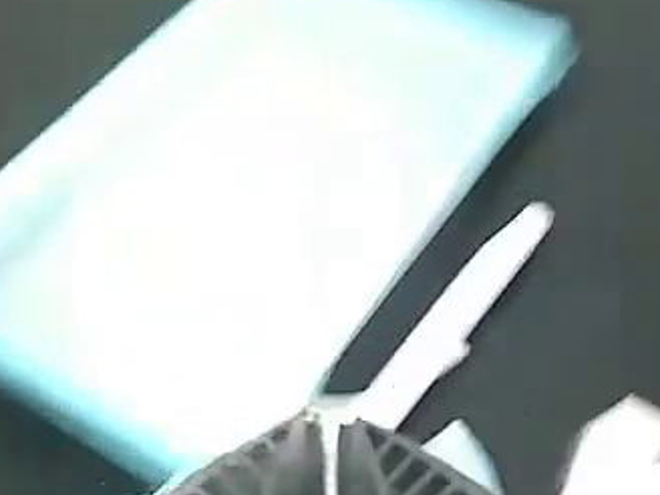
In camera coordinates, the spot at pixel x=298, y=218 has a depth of 12.5 in.
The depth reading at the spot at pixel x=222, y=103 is 13.5 in.
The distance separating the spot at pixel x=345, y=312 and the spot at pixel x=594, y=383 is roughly 3.4 in.
